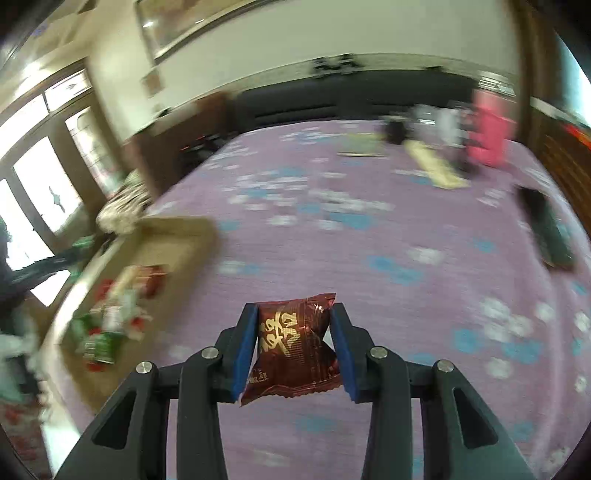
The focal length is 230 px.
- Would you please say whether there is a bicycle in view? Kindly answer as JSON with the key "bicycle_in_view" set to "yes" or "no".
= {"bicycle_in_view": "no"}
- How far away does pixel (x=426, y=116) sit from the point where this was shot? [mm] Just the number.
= 363
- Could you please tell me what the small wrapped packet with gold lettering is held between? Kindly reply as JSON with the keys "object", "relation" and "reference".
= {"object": "small wrapped packet with gold lettering", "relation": "between", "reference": "gripper fingers"}
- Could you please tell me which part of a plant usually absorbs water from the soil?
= The roots
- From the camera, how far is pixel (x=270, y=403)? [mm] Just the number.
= 154
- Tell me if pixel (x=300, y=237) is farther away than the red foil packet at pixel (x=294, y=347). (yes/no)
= yes
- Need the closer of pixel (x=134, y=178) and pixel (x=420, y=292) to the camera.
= pixel (x=420, y=292)
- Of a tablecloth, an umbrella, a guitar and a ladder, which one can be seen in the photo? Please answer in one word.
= Tablecloth
